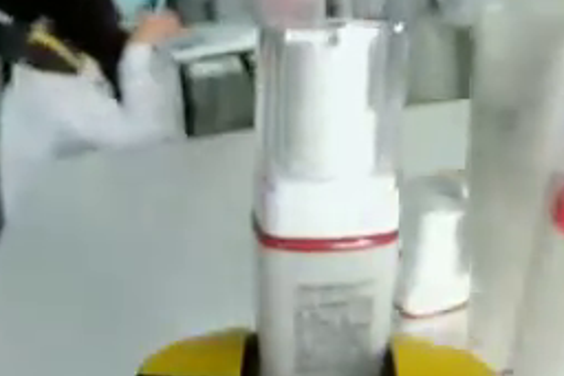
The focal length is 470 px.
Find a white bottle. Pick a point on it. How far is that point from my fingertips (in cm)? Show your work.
Where the fingertips would meet: at (361, 312), depth ~ 12.8 cm
White bottle: at (329, 78), depth ~ 8.0 cm
Ahead = object depth - fingertip depth = 8.0 - 12.8 = -4.8 cm
Right of the fingertips ~ -1.0 cm
Down from the fingertips ~ -6.3 cm
Straight-line distance = sqrt(ahead**2 + right**2 + down**2) = sqrt((-4.8)**2 + (-1.0)**2 + (-6.3)**2) = 8.0 cm
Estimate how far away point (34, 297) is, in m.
0.27
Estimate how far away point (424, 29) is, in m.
3.76
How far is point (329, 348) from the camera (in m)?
0.09
